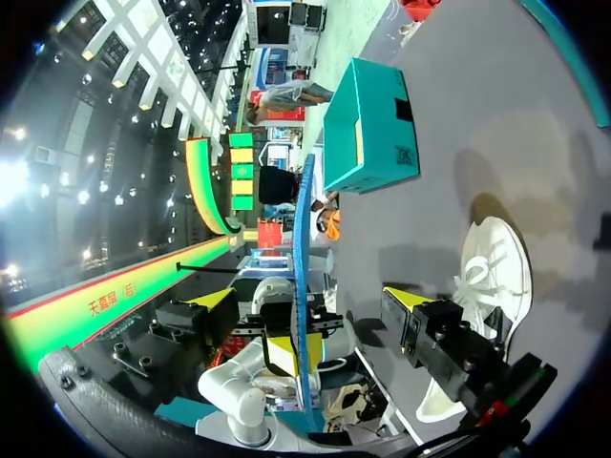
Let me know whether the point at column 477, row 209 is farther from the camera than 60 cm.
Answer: no
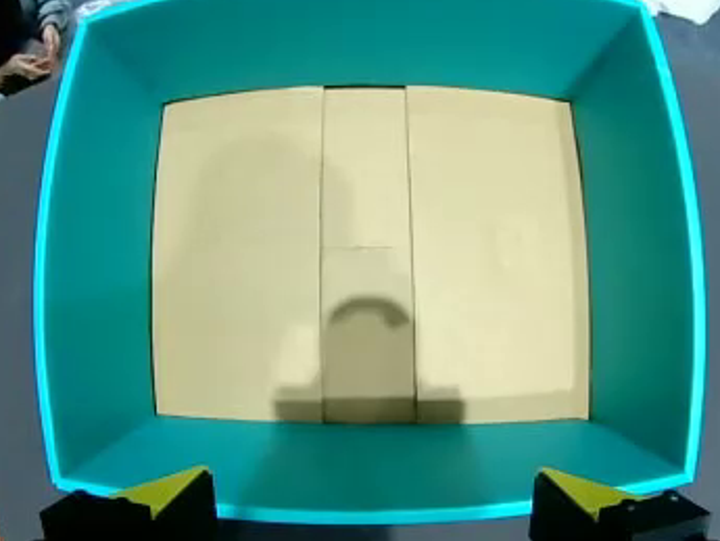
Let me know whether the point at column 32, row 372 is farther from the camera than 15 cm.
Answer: yes
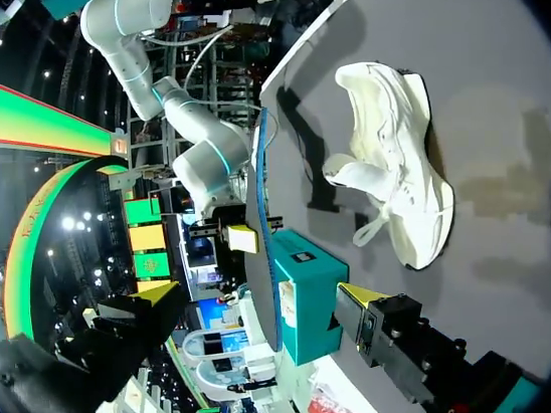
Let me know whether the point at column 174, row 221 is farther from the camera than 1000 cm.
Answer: no
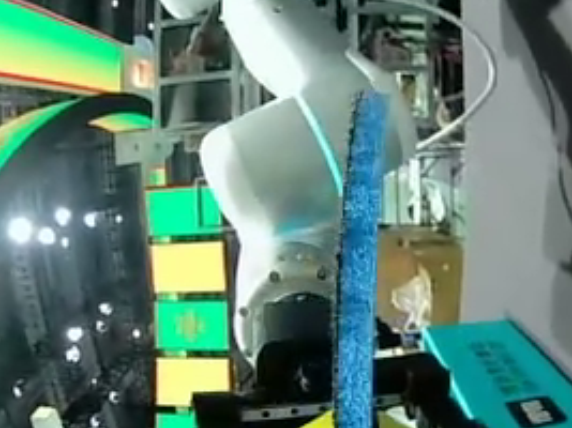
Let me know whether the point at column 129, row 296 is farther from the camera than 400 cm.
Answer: yes
